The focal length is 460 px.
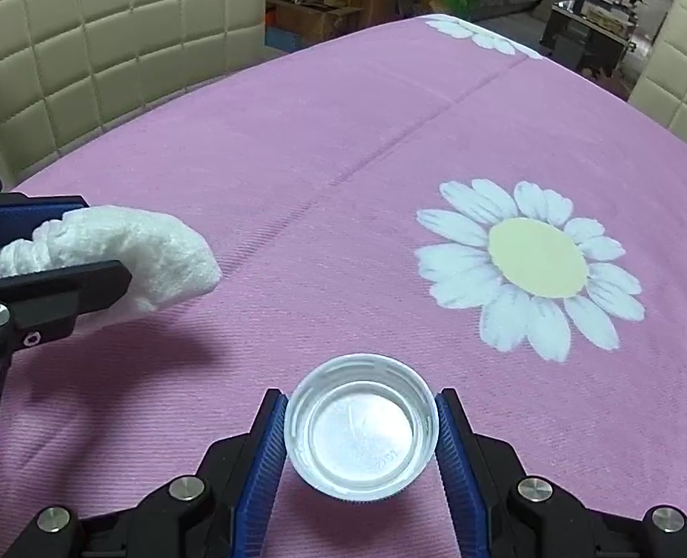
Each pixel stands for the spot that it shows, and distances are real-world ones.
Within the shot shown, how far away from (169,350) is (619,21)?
11.216ft

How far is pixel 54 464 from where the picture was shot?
13.4cm

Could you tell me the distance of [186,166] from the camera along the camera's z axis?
24.7 centimetres

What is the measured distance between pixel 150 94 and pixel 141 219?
467mm

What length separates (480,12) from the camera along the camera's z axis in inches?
108.73

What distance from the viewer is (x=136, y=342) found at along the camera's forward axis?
17.2 centimetres

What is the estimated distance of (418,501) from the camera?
0.479 ft

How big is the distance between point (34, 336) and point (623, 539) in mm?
143

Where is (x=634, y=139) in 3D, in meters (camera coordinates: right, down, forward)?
(0.284, -0.141, 0.368)

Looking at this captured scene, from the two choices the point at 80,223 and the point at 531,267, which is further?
the point at 531,267

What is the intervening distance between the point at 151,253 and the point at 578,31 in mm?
3281

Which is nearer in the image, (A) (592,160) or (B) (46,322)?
(B) (46,322)

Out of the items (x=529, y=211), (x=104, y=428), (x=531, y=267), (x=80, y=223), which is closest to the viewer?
(x=80, y=223)

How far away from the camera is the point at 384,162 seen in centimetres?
26.9

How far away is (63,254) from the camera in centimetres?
11.6

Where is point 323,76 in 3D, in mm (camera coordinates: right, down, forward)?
(-17, -162, 339)

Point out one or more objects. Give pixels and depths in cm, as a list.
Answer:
- white plastic bottle cap (361, 435): 11.8 cm

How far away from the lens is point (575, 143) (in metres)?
0.33
